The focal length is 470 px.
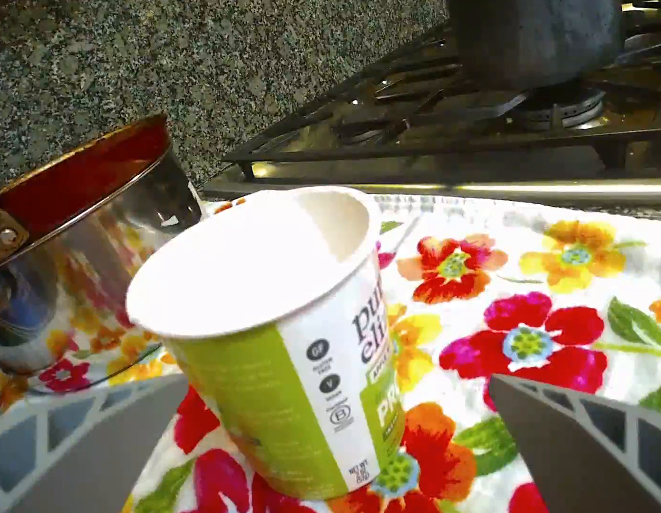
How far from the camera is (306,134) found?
58.3 cm

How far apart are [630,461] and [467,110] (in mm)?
389

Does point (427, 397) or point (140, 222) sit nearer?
point (427, 397)

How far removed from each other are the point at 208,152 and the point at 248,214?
477 millimetres

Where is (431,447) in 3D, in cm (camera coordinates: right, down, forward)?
(3.9, 7.3, 17.4)

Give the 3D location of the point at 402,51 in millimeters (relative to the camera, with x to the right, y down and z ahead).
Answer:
(129, -365, 803)

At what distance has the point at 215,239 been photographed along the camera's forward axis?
18.2cm

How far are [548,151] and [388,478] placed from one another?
0.848ft

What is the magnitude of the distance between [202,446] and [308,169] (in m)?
0.321

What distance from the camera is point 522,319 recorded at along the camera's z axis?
20.9cm

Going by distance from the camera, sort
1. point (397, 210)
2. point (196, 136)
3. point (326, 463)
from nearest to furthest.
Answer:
1. point (326, 463)
2. point (397, 210)
3. point (196, 136)

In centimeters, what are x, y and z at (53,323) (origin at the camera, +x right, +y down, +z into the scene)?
(-16.3, 4.0, 25.9)

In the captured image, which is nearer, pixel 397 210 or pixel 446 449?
pixel 446 449

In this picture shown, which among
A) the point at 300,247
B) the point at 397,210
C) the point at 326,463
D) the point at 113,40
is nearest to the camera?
the point at 326,463

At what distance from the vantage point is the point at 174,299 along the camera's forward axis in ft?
0.505

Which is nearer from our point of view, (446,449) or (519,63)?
(446,449)

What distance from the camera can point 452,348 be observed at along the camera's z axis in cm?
21.1

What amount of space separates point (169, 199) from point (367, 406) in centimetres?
21.1

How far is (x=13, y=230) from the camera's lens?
221 mm

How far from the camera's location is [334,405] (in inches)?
5.51

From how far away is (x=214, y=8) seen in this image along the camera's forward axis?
60.6cm

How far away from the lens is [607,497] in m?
0.066

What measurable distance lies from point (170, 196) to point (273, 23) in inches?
19.31
